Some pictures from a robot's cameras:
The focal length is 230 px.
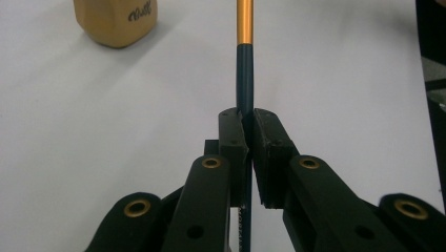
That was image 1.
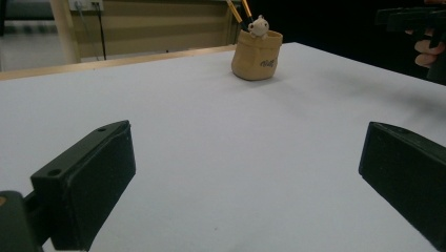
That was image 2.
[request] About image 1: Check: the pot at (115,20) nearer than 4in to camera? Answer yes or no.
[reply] no
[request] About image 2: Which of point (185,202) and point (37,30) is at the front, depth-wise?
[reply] Point (185,202) is closest.
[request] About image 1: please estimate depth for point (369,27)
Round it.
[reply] About 13in.
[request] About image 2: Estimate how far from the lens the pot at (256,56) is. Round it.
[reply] Looks like 15in.
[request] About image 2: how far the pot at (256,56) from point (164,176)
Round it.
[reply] It's about 11in.
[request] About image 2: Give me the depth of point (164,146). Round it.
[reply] Its depth is about 9in.
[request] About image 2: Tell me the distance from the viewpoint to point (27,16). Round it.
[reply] 103in, roughly.
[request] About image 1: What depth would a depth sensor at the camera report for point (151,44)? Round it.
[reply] That's 10in.
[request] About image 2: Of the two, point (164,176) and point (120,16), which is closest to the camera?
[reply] Point (164,176) is in front.
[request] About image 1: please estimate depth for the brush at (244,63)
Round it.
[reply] Around 4in.
